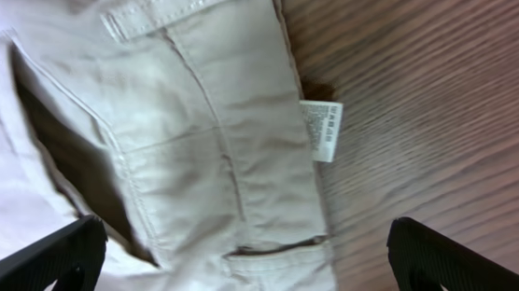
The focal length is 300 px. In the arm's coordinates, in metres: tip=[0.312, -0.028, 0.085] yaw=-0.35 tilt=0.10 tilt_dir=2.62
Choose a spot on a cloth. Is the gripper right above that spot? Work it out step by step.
Cloth: at (142, 131)
Going straight down, the gripper lands at: (261, 126)
Gap right in the picture ≈ -0.069 m
Gap up in the picture ≈ -0.005 m
Picture right, in the arm's axes = (cos(yaw), sin(yaw)) = (cos(-0.35), sin(-0.35)) = (0.939, -0.343)
Picture up, in the arm's axes = (-sin(yaw), cos(yaw)) = (0.343, 0.939)
Move = gap right * picture right + gap up * picture up = -0.069 * (0.939, -0.343) + (-0.005) * (0.343, 0.939) = (-0.067, 0.019) m
Target = tip + move = (0.312, -0.028) + (-0.067, 0.019) = (0.245, -0.009) m
Length of the move = sqrt((-0.067)^2 + 0.019^2) = 0.070 m
Lined up (within 0.02 m)? 0.070 >= 0.02, so no
